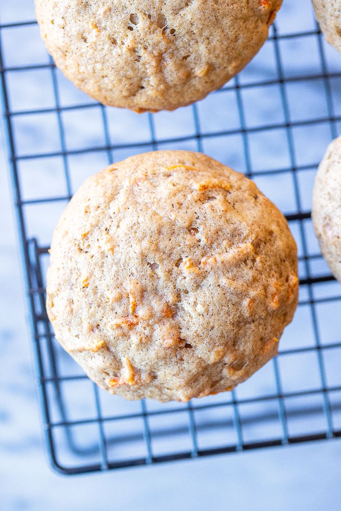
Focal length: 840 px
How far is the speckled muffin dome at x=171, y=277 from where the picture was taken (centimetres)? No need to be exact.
23 cm
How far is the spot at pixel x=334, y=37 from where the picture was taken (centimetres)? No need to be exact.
25 cm
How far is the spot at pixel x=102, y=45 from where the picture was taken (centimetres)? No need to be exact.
24 cm
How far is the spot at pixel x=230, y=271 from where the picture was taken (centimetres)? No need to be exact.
23 cm
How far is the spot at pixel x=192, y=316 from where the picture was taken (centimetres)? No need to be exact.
23 cm
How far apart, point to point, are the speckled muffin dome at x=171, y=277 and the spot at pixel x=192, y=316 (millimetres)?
12 mm
